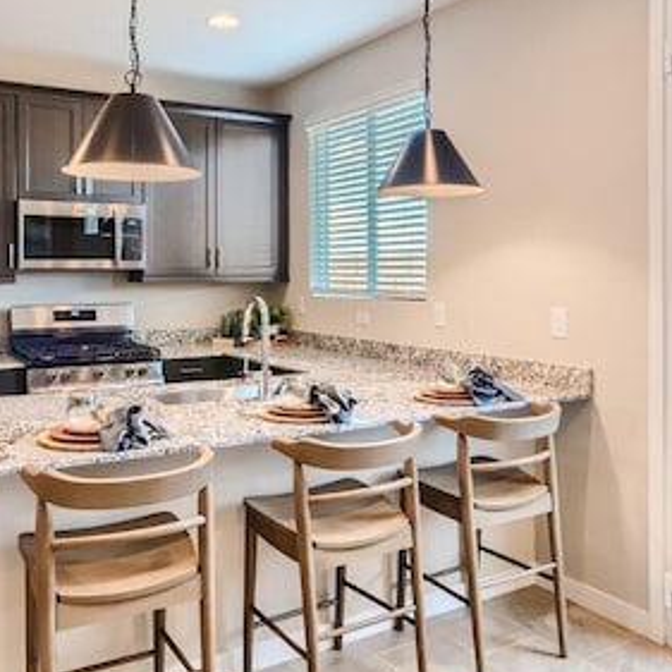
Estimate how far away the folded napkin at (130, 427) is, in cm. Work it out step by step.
Edges: (99, 433), (169, 433)
Actual size ≈ 20.3 cm
Apparent size = 169 - 99 = 70 px
Focal length ≈ 750 px
Depth = focal length · actual size / apparent size = 750 · 20.3 / 70 = 217.5 cm
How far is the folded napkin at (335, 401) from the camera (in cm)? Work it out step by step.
Edges: (307, 401), (358, 401)
Actual size ≈ 17.0 cm
Apparent size = 358 - 307 = 51 px
Depth = focal length · actual size / apparent size = 750 · 17.0 / 51 = 250.0 cm
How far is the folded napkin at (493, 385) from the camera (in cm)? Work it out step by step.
Edges: (472, 367), (519, 402)
Actual size ≈ 22.6 cm
Apparent size = √((519 - 472)² + (402 - 367)²) = 59 px
Depth = focal length · actual size / apparent size = 750 · 22.6 / 59 = 287.3 cm
